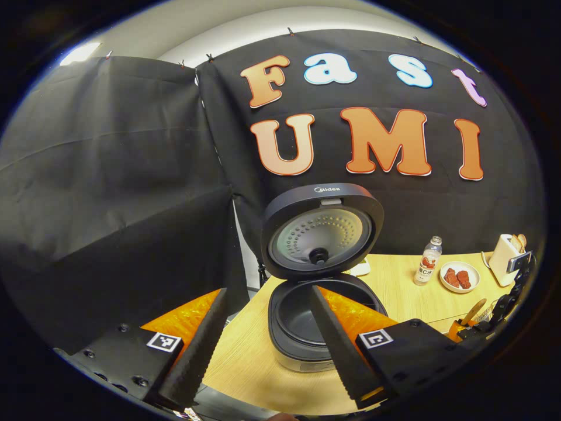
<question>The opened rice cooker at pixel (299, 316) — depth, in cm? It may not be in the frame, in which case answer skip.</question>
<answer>39.2</answer>
